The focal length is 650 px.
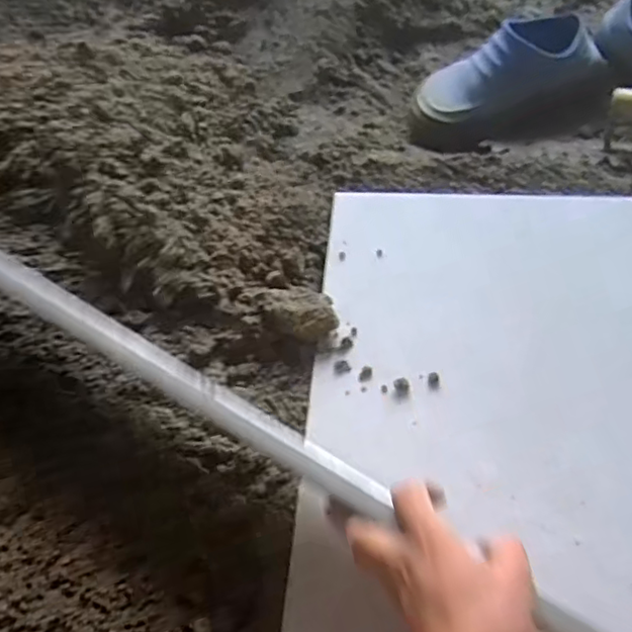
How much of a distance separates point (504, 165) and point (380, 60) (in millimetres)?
300

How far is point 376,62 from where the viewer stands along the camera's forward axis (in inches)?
35.10

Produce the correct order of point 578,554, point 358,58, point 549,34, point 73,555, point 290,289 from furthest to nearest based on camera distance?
point 358,58 > point 549,34 > point 290,289 > point 73,555 > point 578,554

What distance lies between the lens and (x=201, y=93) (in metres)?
0.85

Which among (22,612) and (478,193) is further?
(478,193)

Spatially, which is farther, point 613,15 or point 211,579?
point 613,15

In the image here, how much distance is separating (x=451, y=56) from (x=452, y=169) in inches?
11.60

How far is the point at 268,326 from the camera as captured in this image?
2.079 feet

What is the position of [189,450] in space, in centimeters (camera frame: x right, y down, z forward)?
(-11.4, 12.2, 60.2)

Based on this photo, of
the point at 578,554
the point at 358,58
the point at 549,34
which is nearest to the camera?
the point at 578,554

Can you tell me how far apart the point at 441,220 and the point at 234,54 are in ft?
1.47

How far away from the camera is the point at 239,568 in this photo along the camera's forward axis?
547 mm

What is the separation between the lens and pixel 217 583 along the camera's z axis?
0.54m

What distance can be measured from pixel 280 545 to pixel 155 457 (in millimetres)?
141

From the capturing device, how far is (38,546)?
0.58 meters

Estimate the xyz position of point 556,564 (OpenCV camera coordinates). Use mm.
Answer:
(196, 202, 520)

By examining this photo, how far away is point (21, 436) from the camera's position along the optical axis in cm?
62.0

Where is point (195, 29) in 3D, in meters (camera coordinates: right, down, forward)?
(-0.177, -0.423, 0.959)

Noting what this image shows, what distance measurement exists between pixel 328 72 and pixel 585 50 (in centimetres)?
33.3

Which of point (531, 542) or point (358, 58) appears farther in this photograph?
point (358, 58)

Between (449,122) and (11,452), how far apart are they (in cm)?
59.7

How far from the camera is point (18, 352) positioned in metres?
0.66

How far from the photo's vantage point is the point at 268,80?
90.3 centimetres
